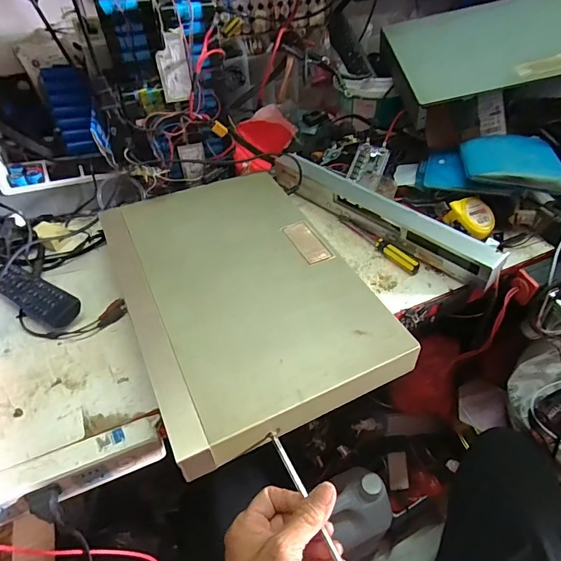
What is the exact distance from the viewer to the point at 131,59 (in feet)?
1.946

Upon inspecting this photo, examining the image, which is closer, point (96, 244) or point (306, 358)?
point (306, 358)

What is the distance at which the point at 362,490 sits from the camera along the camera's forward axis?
0.720 m

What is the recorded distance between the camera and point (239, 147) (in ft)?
2.350

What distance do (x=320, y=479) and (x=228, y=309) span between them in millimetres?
509

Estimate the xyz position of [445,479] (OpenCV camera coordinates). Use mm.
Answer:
(329, 397, 771)

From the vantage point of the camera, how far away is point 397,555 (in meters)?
0.931

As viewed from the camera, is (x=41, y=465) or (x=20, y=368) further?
(x=20, y=368)

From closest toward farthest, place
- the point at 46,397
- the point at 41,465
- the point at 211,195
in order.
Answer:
1. the point at 41,465
2. the point at 46,397
3. the point at 211,195

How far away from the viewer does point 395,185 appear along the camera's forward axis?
2.187 feet

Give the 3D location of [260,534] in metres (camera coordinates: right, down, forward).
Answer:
(-0.016, 0.218, 0.343)

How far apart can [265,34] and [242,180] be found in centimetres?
30.4

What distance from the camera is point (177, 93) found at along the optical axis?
1.942ft

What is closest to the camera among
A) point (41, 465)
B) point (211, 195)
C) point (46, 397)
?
point (41, 465)

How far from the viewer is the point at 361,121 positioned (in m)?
0.777

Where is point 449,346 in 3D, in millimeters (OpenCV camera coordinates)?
(304, 119, 705)

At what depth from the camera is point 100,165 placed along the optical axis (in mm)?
668

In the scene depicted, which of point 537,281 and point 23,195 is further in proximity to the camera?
point 23,195

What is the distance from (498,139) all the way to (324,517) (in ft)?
2.061

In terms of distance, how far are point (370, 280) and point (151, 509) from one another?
673 mm

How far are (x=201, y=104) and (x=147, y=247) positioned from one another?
0.745 feet

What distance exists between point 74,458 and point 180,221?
0.331 metres

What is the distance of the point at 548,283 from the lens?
1.859 ft
